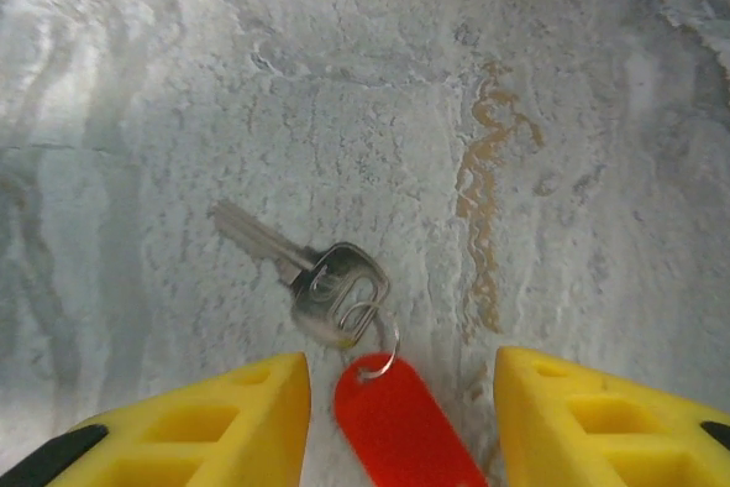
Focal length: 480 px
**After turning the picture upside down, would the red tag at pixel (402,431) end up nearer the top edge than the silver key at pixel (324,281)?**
yes

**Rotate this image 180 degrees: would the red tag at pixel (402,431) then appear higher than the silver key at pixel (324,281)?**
yes

